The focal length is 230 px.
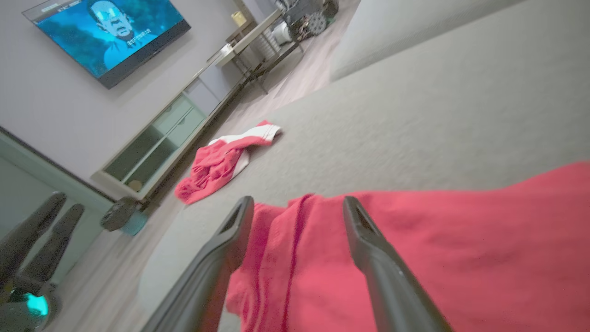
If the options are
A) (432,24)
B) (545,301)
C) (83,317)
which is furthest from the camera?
(83,317)

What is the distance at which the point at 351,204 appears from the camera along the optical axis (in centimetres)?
10.6

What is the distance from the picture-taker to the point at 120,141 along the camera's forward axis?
197.9 centimetres

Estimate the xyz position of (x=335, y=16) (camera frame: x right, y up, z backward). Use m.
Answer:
(0.460, 1.967, -2.607)

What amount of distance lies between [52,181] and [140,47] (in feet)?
4.987

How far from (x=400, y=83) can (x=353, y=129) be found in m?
0.083

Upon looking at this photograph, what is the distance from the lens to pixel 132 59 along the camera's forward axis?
2.041 m

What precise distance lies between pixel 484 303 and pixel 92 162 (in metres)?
2.477

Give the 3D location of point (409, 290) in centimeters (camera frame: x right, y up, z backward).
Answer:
(3.2, -3.0, -6.3)

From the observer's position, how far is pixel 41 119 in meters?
1.597

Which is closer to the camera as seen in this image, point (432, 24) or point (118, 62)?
point (432, 24)

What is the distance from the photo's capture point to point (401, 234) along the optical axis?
0.144 metres

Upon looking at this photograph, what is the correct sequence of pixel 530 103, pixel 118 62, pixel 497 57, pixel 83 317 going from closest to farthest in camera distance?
pixel 530 103
pixel 497 57
pixel 83 317
pixel 118 62

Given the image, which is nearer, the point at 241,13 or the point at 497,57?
the point at 497,57

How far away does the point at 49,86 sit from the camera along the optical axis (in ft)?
5.373

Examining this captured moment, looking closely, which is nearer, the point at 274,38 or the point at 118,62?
the point at 118,62

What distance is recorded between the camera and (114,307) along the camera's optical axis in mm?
1228

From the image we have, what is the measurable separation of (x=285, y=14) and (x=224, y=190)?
9.858 ft

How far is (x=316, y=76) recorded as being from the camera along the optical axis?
165.8 centimetres

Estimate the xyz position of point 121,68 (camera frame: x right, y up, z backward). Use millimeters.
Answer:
(-1563, 1046, -1978)

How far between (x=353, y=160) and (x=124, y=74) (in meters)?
2.565

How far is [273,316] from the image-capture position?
0.495ft

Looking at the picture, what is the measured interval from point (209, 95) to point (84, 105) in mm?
1030
